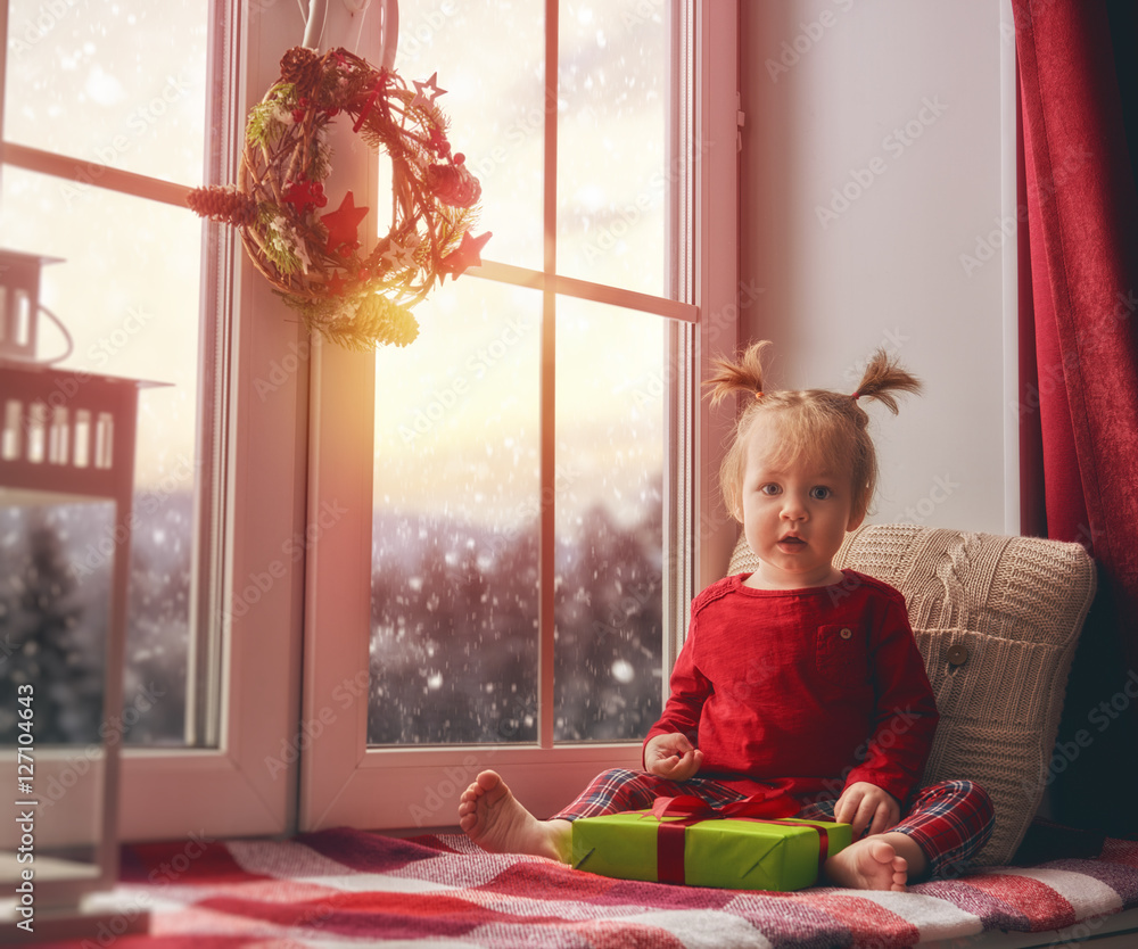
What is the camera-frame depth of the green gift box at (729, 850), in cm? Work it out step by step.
Opposite edges: (572, 831), (850, 843)
Actual span across the view ≈ 26.1 cm
Span in the image = sqrt((850 - 572)^2 + (843 - 831)^2) = 278 px
Focal length ≈ 1040 px
Depth = focal length * actual span / span in the image = 1040 * 26.1 / 278 = 97.6 cm
